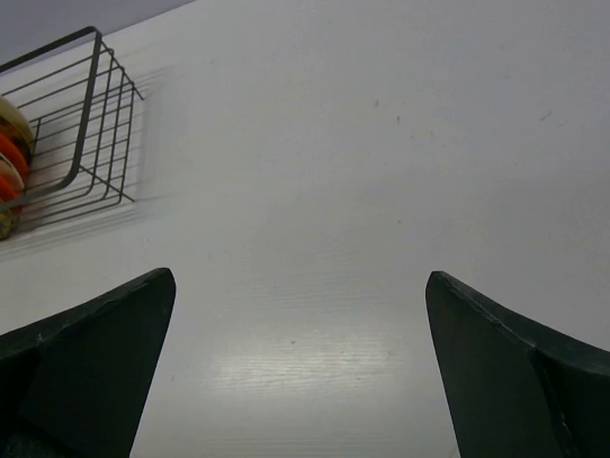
1. Estimate the true distance between the surface at 412,307 and the surface at 96,413. Report lengths in mm. Tell me briefly.
Close to 348 mm.
2. Estimate the true distance between the surface at 224,343 and the surface at 357,188. Report lengths in mm. Tell me briefly.
Close to 220 mm.
3. Estimate the true distance between the surface at 380,312 and the surface at 88,343. Report lengths in mm. Tell me briefly.
Close to 353 mm.
4. How far away from the viewer does the surface at 88,343 sit in mm? Tell me briefly.
97 mm, roughly.
5. Note to self: check how much farther the surface at 380,312 is from the camera than the surface at 96,413. Report lengths in mm. Tell me briefly.
323 mm, approximately.
6. Does the surface at 224,343 lie beyond 400 mm of the camera?
yes
